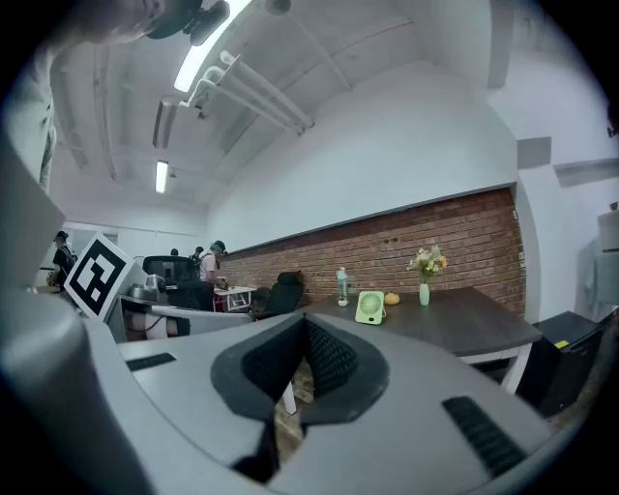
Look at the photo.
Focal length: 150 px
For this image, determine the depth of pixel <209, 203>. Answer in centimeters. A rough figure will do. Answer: 395 centimeters
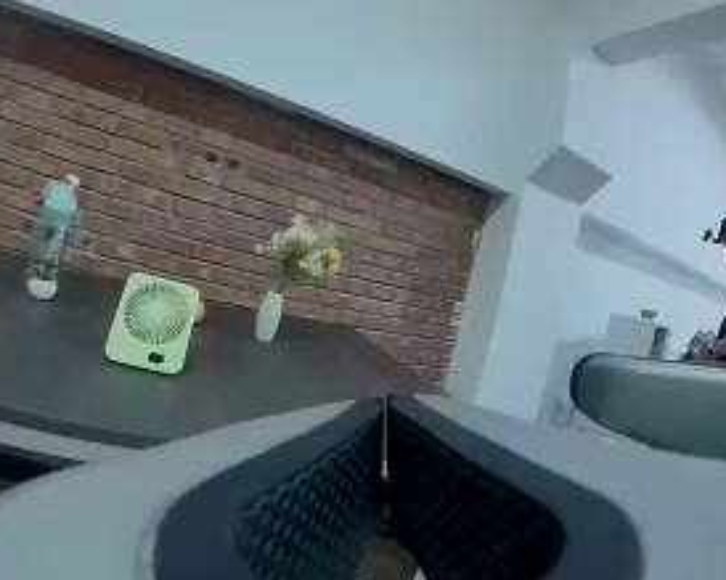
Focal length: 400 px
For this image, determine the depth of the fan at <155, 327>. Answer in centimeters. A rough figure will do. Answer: 68 centimeters
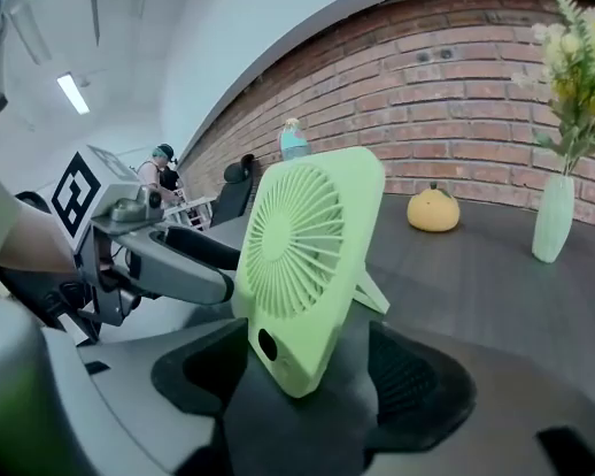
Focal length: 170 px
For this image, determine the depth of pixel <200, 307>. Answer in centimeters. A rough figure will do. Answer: 21 centimeters
